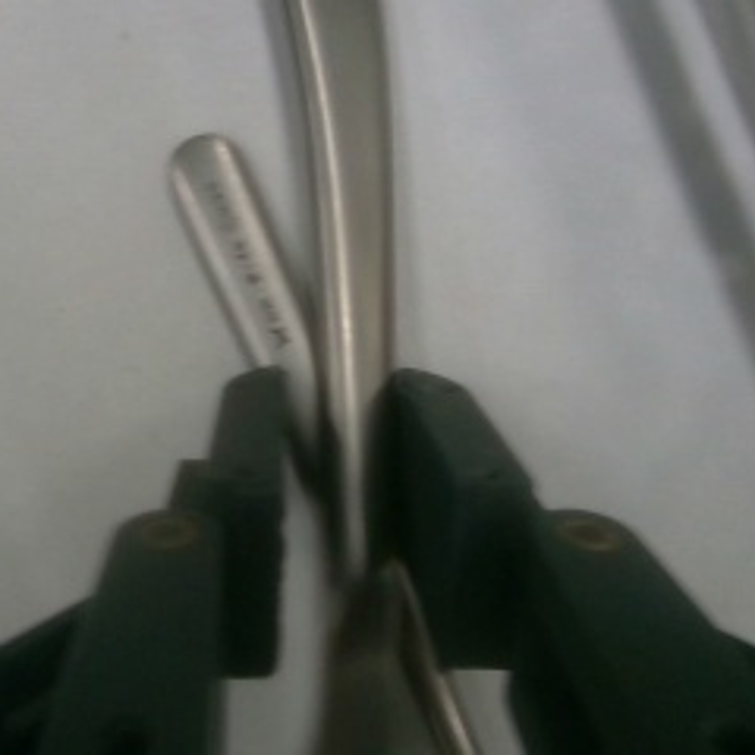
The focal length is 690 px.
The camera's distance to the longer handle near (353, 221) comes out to 9.4 cm.
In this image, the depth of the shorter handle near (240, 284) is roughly 11.2 cm.
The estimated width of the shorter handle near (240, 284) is 1.3 cm.
